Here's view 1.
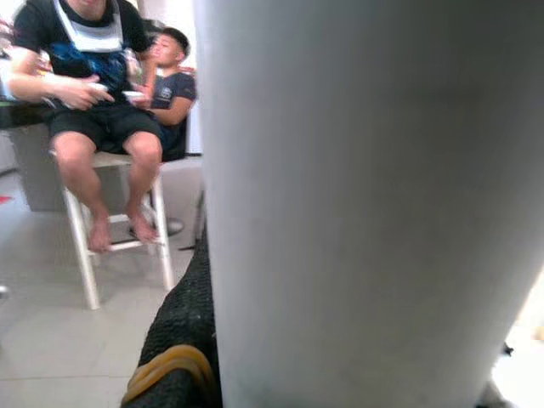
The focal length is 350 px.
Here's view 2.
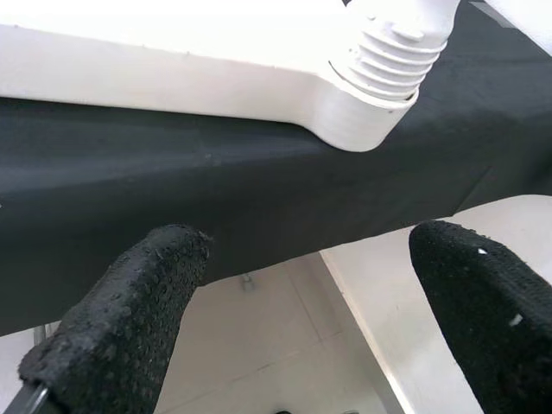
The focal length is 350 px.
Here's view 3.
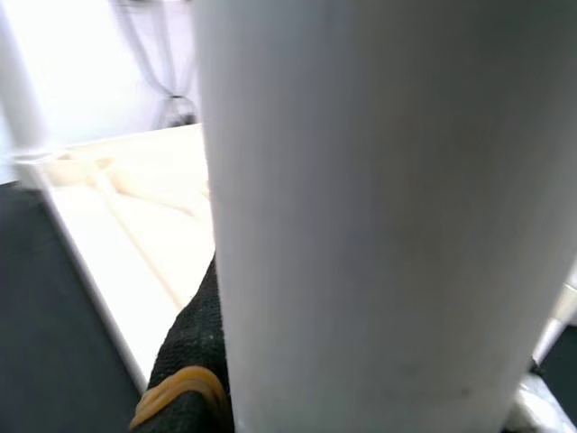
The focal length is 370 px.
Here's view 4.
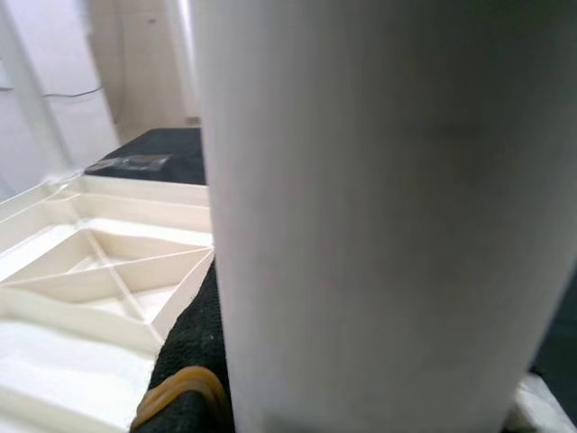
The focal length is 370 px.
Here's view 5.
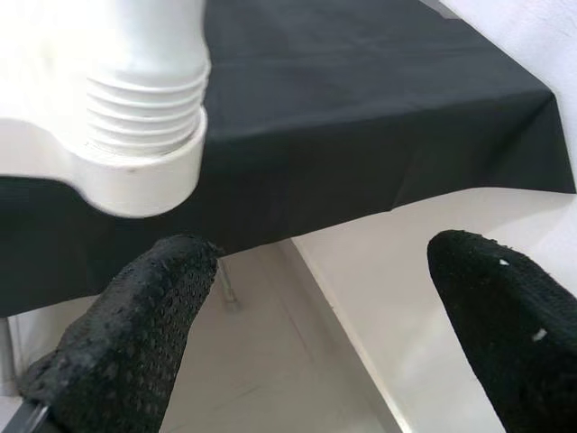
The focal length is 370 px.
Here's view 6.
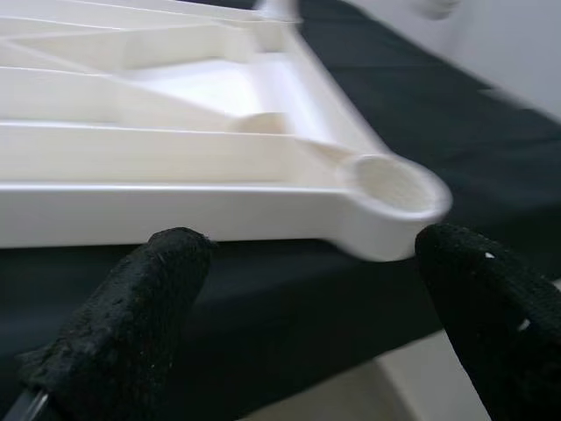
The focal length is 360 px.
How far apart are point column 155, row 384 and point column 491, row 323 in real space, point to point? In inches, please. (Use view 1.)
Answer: 2.3
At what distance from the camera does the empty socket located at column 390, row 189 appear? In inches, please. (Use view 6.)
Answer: 8.0
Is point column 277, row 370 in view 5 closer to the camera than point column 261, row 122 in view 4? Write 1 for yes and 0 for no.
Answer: 0
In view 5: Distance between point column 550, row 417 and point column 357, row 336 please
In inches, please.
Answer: 31.9
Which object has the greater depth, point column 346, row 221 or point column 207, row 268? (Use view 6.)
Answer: point column 346, row 221
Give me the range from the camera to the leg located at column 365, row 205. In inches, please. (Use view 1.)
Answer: 1.7
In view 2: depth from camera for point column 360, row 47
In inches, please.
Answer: 6.6
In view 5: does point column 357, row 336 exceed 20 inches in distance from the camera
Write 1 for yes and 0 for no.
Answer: 1
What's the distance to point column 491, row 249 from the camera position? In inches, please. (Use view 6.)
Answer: 3.0
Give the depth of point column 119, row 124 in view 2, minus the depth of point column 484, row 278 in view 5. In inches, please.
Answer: 3.9
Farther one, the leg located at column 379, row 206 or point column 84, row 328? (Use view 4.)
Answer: point column 84, row 328
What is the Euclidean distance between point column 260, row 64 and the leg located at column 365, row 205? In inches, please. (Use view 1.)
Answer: 0.9
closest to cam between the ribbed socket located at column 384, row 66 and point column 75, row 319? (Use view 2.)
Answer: point column 75, row 319
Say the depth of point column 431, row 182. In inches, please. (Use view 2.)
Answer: 11.0
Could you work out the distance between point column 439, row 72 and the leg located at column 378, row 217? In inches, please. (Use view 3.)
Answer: 0.7
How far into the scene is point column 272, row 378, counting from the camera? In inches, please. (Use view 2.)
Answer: 31.3
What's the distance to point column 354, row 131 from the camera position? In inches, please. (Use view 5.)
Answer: 11.1
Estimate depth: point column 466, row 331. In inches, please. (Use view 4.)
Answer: 2.0
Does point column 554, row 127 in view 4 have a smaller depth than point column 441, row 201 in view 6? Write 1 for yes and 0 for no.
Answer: 1
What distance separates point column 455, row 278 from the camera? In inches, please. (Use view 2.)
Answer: 3.2
